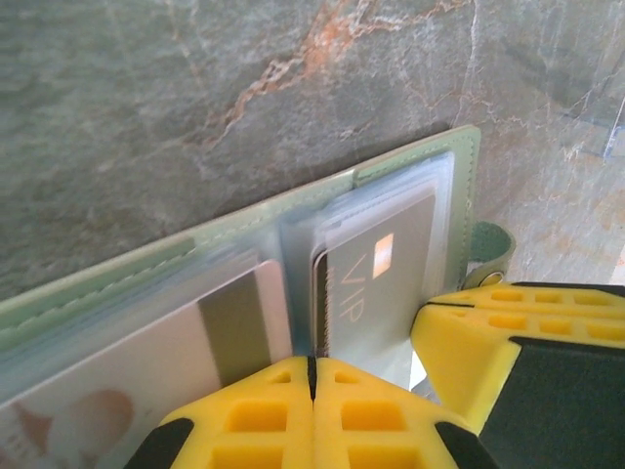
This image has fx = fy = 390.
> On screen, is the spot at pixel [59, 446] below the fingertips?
Yes.
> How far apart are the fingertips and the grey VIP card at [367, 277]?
2.8 centimetres, roughly.
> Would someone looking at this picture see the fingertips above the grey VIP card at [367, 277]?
No.
